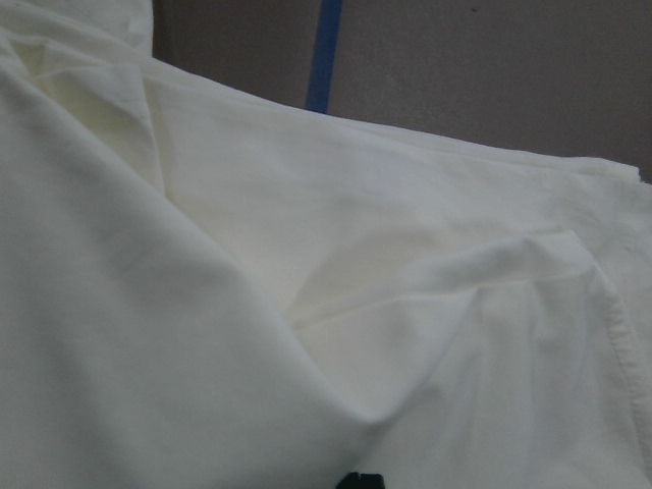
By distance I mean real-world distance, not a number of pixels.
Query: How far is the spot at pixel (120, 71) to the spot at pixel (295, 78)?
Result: About 2.8 inches.
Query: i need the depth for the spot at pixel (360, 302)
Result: About 7.2 inches from the camera.
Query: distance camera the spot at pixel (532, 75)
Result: The camera is 9.6 inches from the spot at pixel (532, 75).
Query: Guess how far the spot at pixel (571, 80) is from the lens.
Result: Maybe 9.8 inches.
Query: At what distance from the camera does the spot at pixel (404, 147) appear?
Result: The camera is 8.3 inches from the spot at pixel (404, 147).
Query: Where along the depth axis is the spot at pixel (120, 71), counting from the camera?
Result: The spot at pixel (120, 71) sits about 7.3 inches away.
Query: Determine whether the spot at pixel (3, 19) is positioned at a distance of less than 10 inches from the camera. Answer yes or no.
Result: Yes
